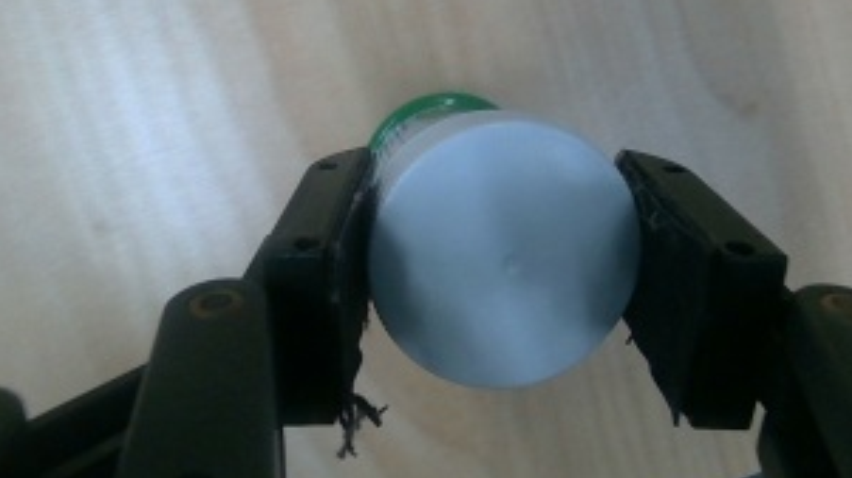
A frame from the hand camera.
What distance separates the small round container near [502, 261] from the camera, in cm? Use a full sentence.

In camera coordinates, the small round container near [502, 261] has a depth of 8.6cm.

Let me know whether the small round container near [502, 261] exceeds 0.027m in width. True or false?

true

